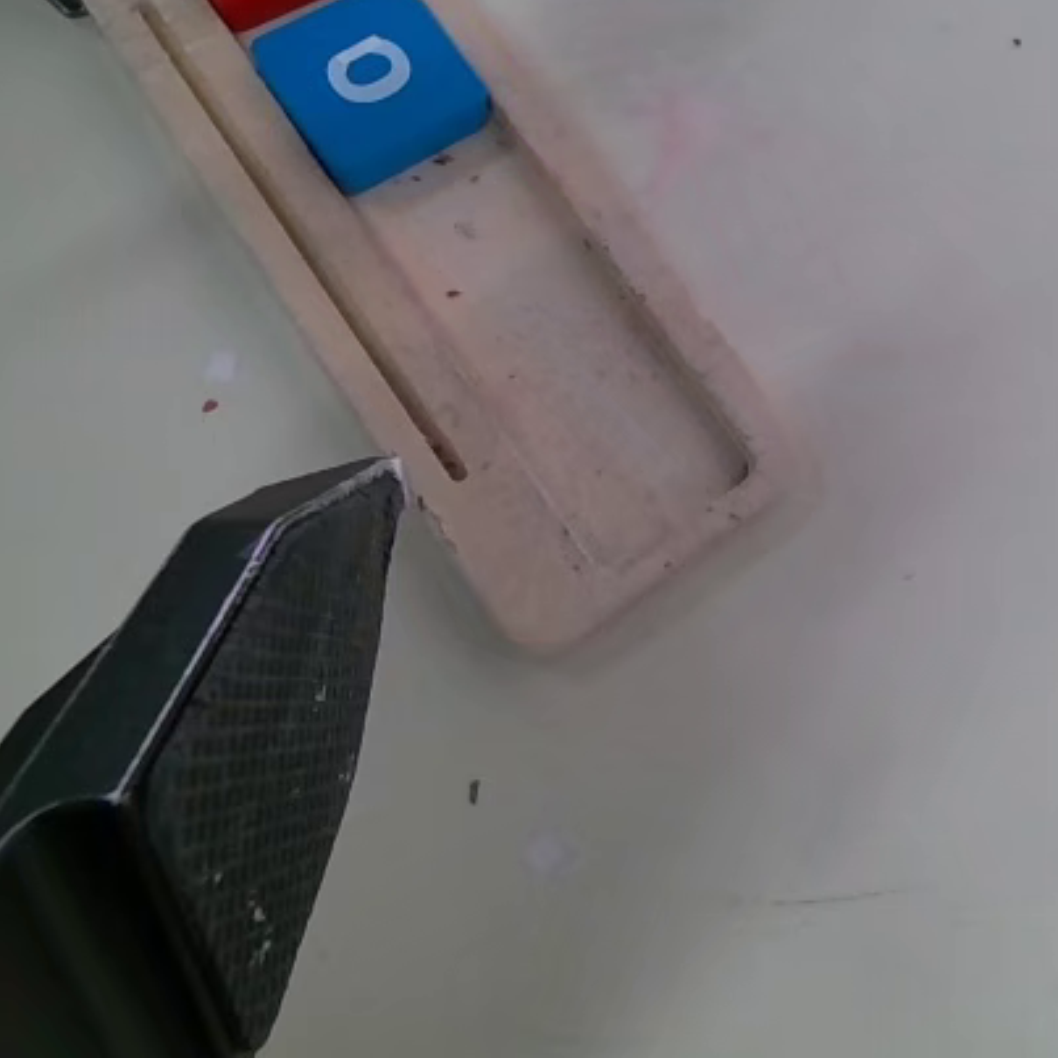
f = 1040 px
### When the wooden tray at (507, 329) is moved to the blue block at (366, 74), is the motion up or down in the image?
Up

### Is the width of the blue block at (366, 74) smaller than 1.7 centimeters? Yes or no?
No

